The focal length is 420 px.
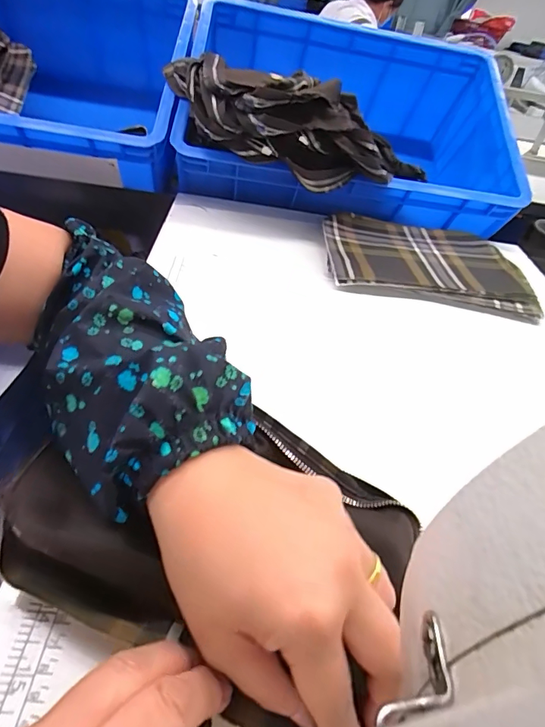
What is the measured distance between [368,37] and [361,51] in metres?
0.03

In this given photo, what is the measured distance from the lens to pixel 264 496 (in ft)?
0.70

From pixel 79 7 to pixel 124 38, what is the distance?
78mm

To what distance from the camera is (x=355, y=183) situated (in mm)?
575

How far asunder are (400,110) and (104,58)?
0.58 meters

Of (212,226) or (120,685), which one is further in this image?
(212,226)

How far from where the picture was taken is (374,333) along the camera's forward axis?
529 mm

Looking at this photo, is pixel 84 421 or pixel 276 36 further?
pixel 276 36

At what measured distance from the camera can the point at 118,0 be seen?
63.3cm

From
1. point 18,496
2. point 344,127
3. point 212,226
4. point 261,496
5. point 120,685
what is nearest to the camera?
point 120,685

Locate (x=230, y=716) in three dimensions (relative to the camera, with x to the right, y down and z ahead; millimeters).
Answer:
(-19, 158, 214)

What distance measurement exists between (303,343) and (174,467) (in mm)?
343

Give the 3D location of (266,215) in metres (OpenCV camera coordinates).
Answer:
(-0.008, -0.219, 0.600)

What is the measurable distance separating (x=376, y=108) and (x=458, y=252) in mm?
450

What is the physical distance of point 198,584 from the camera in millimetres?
193

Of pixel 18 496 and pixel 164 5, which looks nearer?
pixel 18 496

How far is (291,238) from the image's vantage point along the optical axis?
0.56m

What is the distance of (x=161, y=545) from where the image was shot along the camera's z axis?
20.8 cm

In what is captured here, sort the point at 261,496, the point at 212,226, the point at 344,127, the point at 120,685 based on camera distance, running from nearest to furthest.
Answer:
the point at 120,685 < the point at 261,496 < the point at 344,127 < the point at 212,226

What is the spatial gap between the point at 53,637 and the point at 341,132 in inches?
20.98

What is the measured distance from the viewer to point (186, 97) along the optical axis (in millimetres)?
550

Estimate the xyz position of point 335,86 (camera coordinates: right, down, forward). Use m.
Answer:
(0.076, -0.336, 0.476)

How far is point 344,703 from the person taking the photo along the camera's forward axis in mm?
192
